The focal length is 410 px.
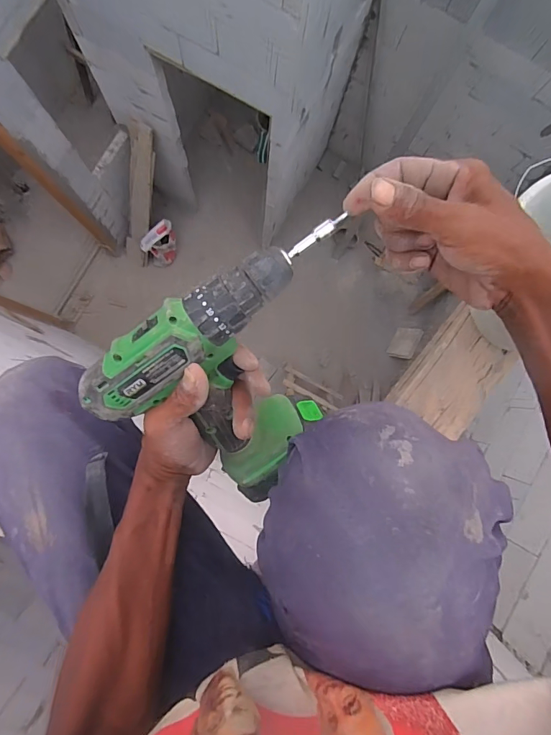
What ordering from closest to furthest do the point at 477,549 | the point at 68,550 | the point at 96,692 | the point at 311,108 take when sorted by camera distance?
the point at 477,549 < the point at 96,692 < the point at 68,550 < the point at 311,108

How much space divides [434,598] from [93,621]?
0.287m

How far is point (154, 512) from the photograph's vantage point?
358 millimetres

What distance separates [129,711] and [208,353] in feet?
0.956

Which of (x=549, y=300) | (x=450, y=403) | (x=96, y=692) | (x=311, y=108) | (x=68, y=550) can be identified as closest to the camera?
(x=549, y=300)

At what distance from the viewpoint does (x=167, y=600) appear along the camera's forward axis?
35.9cm

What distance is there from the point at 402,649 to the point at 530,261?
24.5cm

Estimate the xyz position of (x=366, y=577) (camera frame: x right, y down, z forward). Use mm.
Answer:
(39, 90, 175)

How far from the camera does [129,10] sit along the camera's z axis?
6.087 feet

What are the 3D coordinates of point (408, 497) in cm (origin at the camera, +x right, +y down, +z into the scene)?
(6.0, 5.9, 18.4)

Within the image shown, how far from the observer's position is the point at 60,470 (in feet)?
1.247

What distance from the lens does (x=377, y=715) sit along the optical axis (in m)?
0.236

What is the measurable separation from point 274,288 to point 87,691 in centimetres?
34.1

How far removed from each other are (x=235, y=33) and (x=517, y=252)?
1.960 metres

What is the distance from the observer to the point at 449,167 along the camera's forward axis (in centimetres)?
28.7

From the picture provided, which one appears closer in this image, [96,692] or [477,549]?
[477,549]

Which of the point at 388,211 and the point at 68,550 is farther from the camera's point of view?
the point at 68,550

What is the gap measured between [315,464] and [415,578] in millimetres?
64

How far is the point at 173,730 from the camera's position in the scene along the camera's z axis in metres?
0.260

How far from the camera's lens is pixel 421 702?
0.754 feet

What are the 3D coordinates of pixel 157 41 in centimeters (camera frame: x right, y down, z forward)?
(-55.8, -154.6, 193.8)

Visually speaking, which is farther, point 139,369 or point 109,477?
point 109,477

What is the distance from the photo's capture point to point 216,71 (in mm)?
1935
